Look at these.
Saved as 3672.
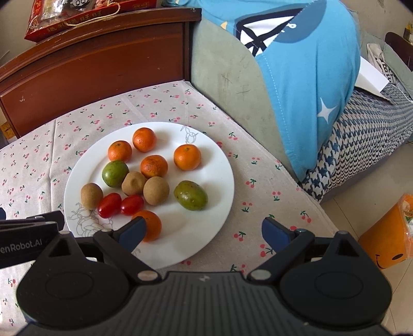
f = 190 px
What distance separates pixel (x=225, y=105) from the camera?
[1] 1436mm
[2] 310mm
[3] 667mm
2
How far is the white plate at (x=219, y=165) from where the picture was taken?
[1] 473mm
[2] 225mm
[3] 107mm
2
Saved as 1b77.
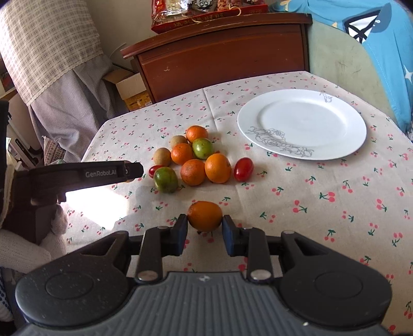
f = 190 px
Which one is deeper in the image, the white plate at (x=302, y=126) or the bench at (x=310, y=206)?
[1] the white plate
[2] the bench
1
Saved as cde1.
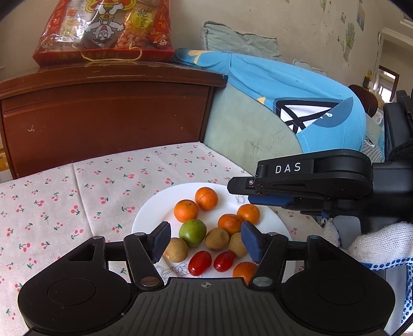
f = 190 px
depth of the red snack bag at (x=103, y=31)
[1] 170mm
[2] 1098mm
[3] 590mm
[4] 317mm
4
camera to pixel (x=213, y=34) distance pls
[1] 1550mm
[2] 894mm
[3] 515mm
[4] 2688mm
3
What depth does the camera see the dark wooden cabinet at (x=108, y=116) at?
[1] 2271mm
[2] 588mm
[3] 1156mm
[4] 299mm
4
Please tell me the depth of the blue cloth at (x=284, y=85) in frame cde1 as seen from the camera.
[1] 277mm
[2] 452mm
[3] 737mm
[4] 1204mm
1
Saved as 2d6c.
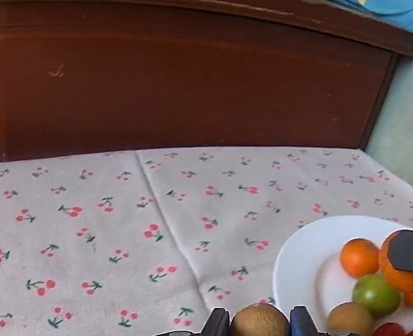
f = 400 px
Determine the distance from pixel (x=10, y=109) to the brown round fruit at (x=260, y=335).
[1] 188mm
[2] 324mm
2
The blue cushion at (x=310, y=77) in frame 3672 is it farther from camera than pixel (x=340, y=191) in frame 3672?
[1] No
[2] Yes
1
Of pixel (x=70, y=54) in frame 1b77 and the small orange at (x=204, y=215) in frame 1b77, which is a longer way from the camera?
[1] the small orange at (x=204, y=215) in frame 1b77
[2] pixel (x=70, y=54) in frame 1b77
2
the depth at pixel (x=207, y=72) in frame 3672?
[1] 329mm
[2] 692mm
1
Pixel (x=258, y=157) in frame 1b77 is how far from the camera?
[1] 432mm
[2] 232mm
2
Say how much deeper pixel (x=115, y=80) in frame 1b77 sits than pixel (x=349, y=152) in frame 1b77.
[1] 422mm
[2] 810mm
1
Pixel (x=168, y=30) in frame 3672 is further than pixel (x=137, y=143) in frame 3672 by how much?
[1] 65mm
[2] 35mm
1
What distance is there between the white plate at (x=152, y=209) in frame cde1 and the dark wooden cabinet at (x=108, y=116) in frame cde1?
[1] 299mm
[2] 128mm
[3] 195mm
3
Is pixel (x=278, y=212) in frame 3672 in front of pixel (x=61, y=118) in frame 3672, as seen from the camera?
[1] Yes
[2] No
1
